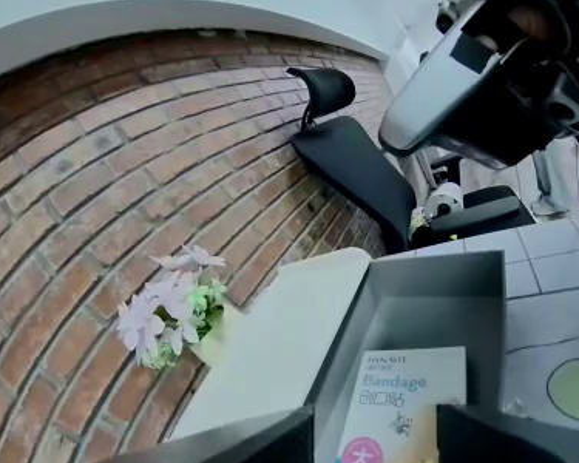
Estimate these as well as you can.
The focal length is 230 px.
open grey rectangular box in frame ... yes
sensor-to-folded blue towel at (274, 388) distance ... not in view
